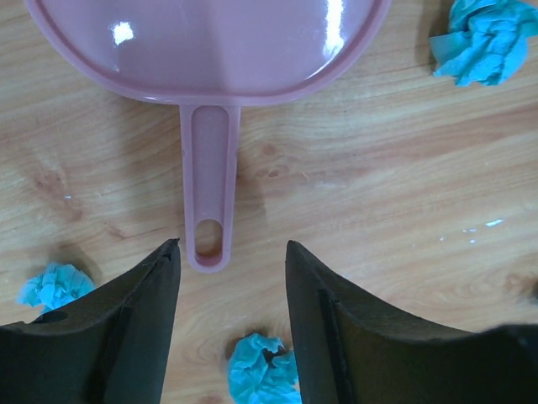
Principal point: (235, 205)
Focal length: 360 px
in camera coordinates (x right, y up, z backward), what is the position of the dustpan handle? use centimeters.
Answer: [-1.0, 3.3, -14.3]
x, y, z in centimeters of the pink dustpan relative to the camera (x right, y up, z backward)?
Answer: [-0.8, 5.3, -13.0]
